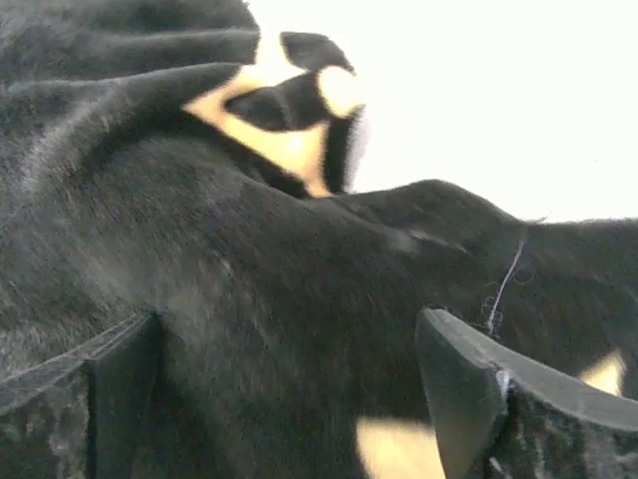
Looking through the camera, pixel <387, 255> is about 151 millimetres away.
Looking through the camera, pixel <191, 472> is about 126 millimetres away.
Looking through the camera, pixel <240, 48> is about 183 millimetres away.
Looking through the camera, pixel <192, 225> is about 138 millimetres away.
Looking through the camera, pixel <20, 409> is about 77 millimetres away.
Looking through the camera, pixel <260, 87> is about 173 millimetres away.
